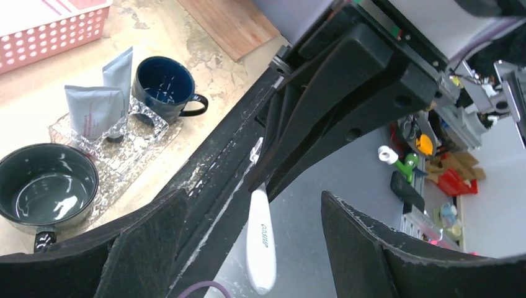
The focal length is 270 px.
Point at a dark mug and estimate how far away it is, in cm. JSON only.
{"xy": [163, 88], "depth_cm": 46.9}
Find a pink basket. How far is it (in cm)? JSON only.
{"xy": [64, 24], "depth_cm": 38.3}
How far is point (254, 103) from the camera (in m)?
0.624
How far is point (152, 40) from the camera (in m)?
0.538
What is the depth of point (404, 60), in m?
0.123
